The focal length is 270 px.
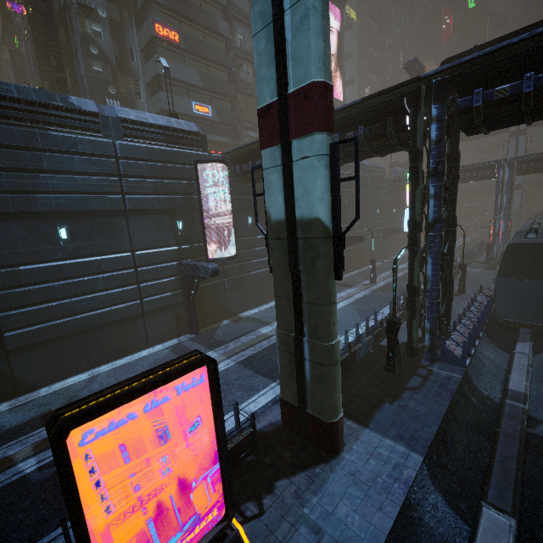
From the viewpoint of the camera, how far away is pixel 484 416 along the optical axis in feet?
34.5

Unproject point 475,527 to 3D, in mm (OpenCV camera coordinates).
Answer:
(4847, 6076, 6449)

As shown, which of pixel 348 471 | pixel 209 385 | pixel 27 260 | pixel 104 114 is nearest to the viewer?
pixel 209 385

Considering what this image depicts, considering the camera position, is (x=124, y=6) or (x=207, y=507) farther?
(x=124, y=6)

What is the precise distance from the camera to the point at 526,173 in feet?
102

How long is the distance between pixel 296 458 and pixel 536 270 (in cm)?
1671

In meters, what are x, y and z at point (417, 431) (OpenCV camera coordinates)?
(4.77, 5.24, 8.90)

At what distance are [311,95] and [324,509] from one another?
1005 cm

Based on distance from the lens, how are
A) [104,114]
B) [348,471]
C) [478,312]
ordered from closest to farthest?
[348,471]
[104,114]
[478,312]

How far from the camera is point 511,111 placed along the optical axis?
9.73 m

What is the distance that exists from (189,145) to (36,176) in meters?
8.73

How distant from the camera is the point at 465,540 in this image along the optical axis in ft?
22.1

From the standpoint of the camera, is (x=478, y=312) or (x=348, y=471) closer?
(x=348, y=471)

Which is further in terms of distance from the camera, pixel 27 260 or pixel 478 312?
pixel 478 312

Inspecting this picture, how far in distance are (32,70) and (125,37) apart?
18.4 meters

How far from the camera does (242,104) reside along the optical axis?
123 ft

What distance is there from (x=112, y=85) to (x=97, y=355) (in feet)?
75.7

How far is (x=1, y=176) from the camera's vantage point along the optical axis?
37.9 feet

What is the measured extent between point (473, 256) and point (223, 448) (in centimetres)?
3959

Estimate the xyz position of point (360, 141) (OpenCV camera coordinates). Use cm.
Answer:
(429, -630, 1313)

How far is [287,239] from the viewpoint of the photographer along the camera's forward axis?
299 inches

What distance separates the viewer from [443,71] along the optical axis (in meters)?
10.1

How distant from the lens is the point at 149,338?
55.0 feet
